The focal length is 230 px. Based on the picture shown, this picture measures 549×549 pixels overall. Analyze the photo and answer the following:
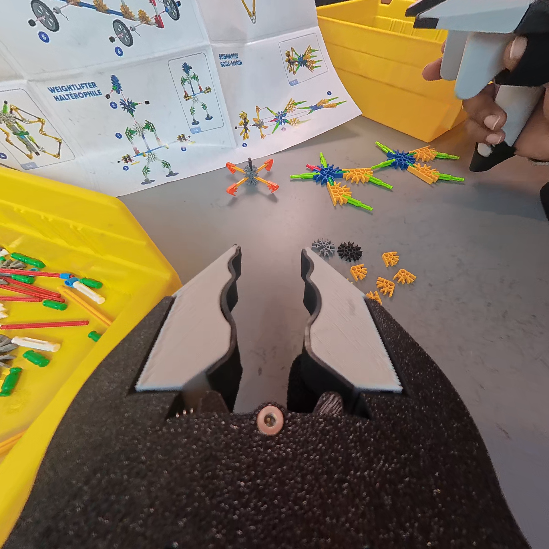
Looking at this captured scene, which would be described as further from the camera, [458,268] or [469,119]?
[469,119]

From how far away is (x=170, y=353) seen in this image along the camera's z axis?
0.072 metres

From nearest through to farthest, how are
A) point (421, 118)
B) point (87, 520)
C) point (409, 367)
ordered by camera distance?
point (87, 520) → point (409, 367) → point (421, 118)

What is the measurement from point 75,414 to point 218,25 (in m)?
0.391

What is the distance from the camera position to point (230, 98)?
30.7 cm

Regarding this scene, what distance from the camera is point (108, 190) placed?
279 millimetres

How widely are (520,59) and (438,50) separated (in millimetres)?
135

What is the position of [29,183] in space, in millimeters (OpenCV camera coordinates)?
(-134, -50, 126)

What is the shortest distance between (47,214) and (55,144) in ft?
0.644

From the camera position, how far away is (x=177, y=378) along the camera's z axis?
0.212 feet

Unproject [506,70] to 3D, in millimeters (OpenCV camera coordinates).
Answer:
(185, -163, 184)

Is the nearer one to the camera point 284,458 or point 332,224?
point 284,458

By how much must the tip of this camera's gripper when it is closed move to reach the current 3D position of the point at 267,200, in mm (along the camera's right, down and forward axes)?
(-8, -72, 118)

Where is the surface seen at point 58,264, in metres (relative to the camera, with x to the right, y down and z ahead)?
(-0.191, -0.009, 0.204)

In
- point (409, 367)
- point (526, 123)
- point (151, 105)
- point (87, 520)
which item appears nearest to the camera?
point (87, 520)

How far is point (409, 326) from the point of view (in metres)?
0.183

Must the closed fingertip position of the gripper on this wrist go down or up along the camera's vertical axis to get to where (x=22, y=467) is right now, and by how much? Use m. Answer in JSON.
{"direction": "down", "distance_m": 0.096}

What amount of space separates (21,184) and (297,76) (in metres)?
0.364

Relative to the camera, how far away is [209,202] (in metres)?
0.270

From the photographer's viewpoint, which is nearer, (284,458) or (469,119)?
(284,458)

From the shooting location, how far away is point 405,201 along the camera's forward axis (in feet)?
0.875

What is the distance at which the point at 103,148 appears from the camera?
284 millimetres

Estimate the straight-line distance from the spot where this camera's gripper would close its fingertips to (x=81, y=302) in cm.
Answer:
16.5

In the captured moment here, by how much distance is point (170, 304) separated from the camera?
3.56 inches

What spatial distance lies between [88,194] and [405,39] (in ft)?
1.276

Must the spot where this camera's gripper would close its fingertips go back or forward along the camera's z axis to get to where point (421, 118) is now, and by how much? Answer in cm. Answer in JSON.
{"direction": "forward", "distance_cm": 16.8}

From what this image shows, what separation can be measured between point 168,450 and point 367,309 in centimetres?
7.5
